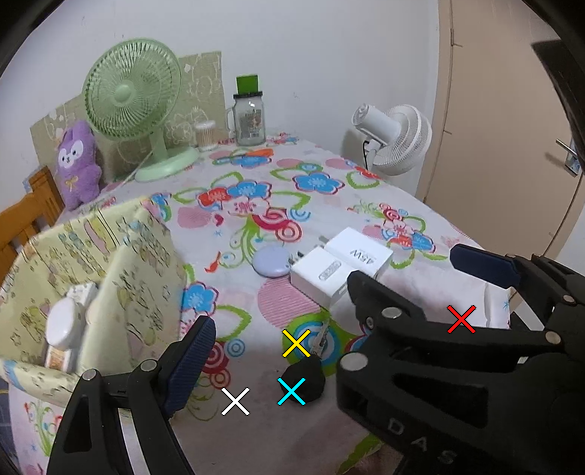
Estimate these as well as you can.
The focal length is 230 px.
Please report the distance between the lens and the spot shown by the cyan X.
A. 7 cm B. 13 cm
B
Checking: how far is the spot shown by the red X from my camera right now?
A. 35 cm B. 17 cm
B
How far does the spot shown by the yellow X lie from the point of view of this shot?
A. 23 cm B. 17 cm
B
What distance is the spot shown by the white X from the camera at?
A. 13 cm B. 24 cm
A
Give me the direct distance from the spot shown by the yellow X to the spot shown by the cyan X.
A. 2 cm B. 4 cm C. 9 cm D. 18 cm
B
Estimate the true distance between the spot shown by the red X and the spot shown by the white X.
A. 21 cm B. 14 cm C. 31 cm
A
